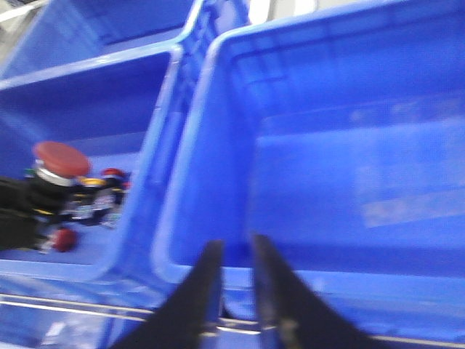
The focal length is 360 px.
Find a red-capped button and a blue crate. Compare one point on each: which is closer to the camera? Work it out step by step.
Red-capped button: pixel (63, 160), depth: about 25.7 cm
Blue crate: pixel (75, 30), depth: about 84.7 cm
Comparison: 25.7 < 84.7
Answer: red-capped button
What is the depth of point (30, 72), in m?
0.74
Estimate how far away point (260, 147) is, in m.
0.55
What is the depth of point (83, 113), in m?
0.65
